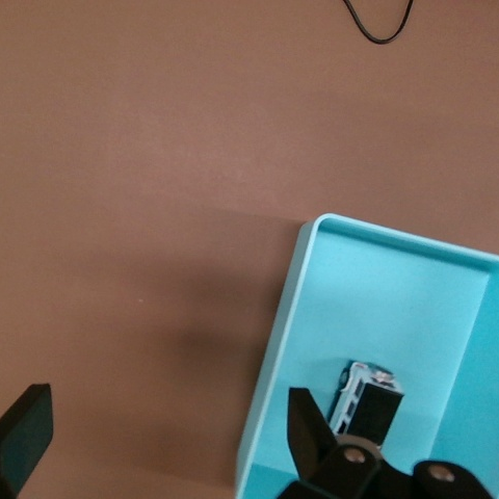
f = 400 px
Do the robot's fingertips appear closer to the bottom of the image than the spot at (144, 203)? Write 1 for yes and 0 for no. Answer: 1
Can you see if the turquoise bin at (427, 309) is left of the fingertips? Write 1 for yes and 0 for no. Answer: 0
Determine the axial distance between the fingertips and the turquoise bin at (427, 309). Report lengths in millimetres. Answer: 289 mm
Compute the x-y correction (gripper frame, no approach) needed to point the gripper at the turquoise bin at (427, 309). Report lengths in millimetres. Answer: 275 mm right; 41 mm down
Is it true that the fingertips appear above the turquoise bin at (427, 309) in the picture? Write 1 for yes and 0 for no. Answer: 0
